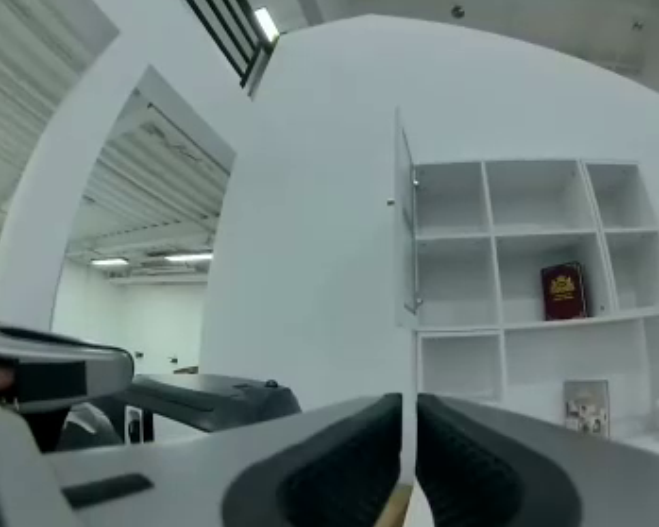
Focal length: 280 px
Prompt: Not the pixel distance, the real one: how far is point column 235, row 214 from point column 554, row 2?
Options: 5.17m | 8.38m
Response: 5.17m

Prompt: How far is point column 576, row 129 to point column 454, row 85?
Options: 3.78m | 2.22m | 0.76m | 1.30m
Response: 0.76m

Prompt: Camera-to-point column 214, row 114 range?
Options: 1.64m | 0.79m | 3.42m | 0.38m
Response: 1.64m

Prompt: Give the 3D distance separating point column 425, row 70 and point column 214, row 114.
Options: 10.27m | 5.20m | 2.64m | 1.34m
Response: 1.34m

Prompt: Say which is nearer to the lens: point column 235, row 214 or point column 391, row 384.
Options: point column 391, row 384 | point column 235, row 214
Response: point column 391, row 384

